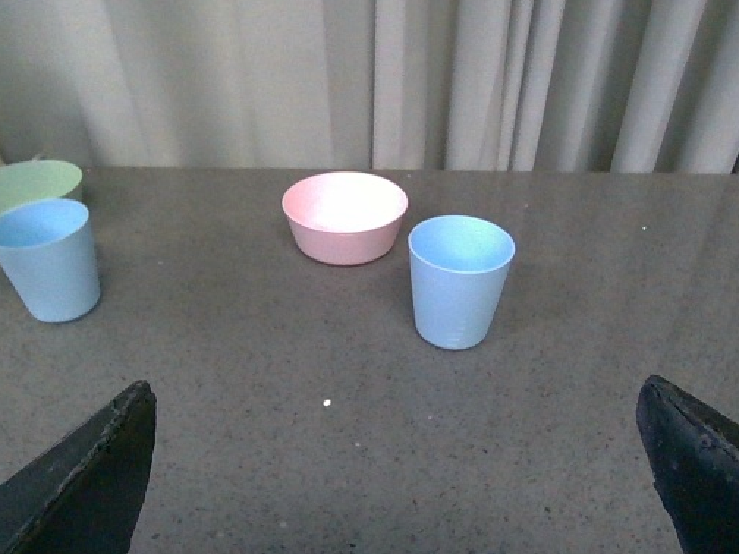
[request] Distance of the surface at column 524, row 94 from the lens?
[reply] Around 672 millimeters.
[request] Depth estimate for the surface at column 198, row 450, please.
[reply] Maybe 376 millimeters.
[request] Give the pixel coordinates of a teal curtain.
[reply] No teal curtain in view, so I can't say.
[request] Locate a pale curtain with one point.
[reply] column 464, row 35
